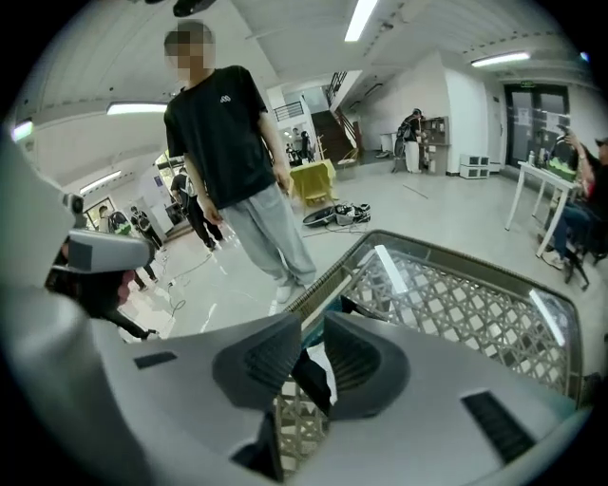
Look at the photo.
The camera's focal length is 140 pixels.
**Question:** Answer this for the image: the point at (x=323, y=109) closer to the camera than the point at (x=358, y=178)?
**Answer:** no

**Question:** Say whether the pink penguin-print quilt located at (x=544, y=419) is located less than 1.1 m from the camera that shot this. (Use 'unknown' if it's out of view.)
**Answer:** unknown

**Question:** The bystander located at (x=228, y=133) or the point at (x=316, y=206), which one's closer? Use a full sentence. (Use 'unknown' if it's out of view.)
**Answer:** Measured from the camera, the closer of the point at (x=316, y=206) and the bystander located at (x=228, y=133) is the bystander located at (x=228, y=133).

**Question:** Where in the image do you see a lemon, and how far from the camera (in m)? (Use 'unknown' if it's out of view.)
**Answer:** unknown

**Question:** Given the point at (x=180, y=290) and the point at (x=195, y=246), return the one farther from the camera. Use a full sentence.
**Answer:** Of the point at (x=180, y=290) and the point at (x=195, y=246), the one with the larger depth is the point at (x=195, y=246).

